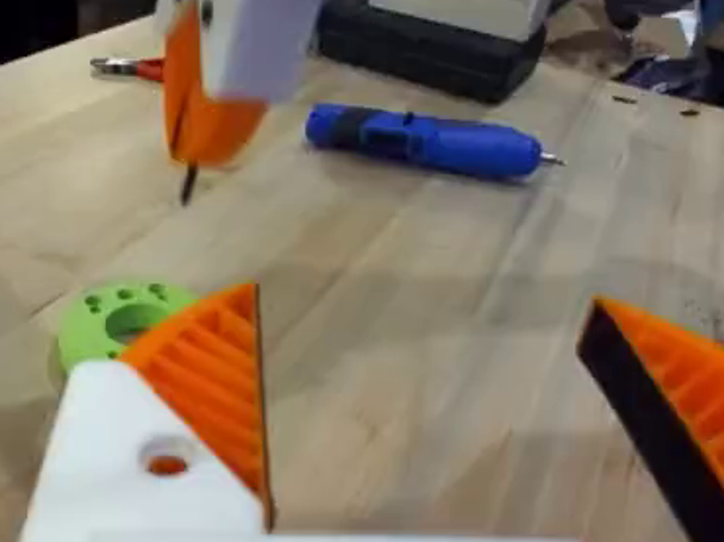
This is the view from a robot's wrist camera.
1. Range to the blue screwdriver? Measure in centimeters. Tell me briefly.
60.7 cm or so.
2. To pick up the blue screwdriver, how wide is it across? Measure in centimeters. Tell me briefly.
About 4.2 cm across.
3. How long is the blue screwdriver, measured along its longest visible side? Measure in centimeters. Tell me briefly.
Roughly 24.0 cm.
